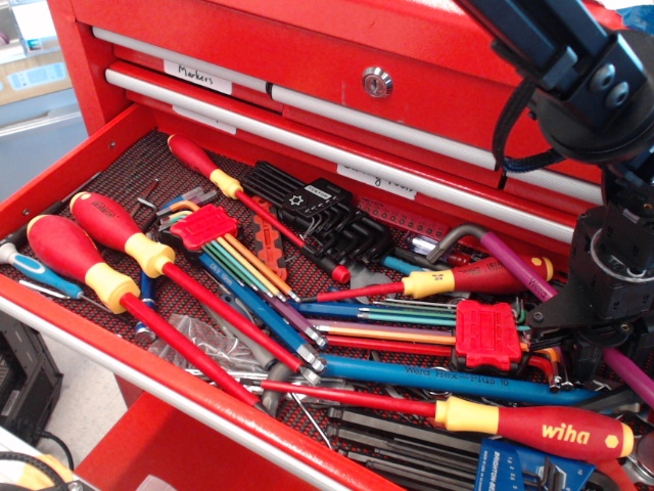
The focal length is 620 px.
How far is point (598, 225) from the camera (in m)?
0.34
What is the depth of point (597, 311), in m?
0.35
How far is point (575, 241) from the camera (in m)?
0.36
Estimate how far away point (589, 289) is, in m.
0.35
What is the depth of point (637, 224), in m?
0.29
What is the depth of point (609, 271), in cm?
31.6
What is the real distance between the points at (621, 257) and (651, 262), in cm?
1.5
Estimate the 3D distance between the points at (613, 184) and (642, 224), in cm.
2.6
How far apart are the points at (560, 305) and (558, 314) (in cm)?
0.7
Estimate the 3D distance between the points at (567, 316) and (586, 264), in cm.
3.1
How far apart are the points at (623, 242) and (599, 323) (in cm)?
6.1
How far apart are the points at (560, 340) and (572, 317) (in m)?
0.02
